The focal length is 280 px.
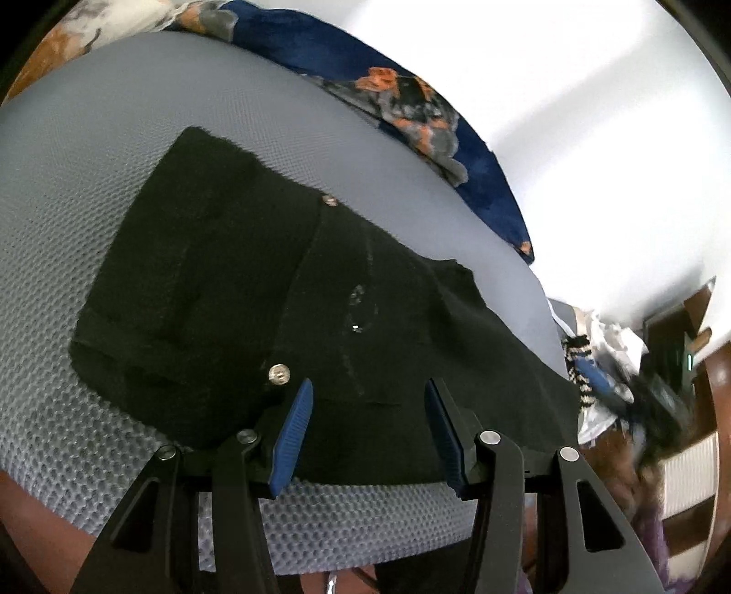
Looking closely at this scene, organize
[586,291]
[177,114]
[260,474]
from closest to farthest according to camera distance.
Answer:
[260,474] < [177,114] < [586,291]

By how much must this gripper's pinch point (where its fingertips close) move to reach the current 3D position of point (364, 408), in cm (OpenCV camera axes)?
(-0.1, 2.3, 2.7)

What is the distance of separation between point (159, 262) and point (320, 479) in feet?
0.434

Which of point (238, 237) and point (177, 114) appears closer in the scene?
point (238, 237)

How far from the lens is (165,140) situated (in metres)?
0.151

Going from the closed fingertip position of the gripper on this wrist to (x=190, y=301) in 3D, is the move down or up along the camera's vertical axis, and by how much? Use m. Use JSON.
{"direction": "up", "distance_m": 0.038}

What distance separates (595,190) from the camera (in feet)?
1.811

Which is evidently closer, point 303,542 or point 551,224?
point 303,542

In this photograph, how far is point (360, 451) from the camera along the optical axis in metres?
0.147

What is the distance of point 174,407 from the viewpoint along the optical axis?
0.298 feet

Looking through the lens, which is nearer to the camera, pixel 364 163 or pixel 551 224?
pixel 364 163

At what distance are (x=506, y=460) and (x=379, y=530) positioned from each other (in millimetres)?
120

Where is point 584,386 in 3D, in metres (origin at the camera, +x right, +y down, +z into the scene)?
(0.755, 0.271, 0.742)

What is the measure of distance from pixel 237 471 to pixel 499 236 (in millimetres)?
691

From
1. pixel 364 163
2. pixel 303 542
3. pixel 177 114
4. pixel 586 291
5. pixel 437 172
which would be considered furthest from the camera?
pixel 586 291

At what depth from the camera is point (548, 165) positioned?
0.537 meters

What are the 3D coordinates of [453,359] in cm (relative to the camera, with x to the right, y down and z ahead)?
(7.4, 4.4, 23.0)

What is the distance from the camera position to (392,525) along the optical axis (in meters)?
0.141

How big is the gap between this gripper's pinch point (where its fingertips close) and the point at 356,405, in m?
0.032

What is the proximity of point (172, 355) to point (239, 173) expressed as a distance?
0.105m

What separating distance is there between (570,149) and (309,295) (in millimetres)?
741

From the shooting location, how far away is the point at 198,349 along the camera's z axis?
0.105 meters

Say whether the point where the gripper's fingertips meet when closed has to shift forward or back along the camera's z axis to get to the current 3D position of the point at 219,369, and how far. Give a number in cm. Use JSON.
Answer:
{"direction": "back", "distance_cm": 2.2}

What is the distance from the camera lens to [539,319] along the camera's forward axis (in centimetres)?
58.0

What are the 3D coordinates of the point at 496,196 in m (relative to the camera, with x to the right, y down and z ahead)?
(0.285, -0.245, 0.542)

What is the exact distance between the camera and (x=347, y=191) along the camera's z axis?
274 mm

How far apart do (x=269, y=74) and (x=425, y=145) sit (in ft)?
1.002
